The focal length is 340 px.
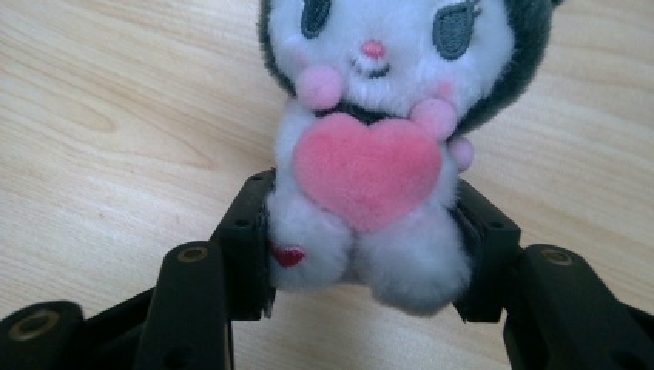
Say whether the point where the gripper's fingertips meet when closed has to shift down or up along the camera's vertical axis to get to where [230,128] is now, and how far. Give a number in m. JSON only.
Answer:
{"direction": "up", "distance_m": 0.032}

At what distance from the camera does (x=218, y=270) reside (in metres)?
0.066

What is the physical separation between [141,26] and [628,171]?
0.786 ft

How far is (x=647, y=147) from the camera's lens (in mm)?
160

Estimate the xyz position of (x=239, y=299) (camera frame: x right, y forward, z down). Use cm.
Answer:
(-2.0, 7.8, 2.7)

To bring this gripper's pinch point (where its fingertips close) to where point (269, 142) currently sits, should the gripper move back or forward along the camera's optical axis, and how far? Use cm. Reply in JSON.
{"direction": "forward", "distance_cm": 4.2}

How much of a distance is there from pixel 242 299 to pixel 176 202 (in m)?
0.091

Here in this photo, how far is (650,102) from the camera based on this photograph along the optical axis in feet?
0.523

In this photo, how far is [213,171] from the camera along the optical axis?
0.504 ft

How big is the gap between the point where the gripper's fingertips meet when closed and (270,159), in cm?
5.7

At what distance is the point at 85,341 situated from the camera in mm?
58

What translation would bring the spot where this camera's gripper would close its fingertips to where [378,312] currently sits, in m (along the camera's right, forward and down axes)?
(0.016, 0.044, 0.053)

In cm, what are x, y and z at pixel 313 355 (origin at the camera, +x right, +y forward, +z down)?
(-0.6, 15.6, 8.0)

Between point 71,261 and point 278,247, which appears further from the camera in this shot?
point 71,261

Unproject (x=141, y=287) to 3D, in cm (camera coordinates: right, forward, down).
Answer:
(-8.5, 15.3, 4.7)

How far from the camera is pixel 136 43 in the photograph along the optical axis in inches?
6.02

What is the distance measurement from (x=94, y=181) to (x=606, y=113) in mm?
242

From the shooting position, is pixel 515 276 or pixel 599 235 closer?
pixel 515 276

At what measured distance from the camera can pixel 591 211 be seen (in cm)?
16.0

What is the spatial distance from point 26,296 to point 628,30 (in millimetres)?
306

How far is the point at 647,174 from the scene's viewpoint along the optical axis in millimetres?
160

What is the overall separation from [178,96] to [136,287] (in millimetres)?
90

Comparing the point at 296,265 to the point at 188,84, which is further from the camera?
the point at 188,84

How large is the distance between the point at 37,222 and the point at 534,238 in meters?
0.231

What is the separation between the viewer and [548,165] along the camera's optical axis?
0.521 ft
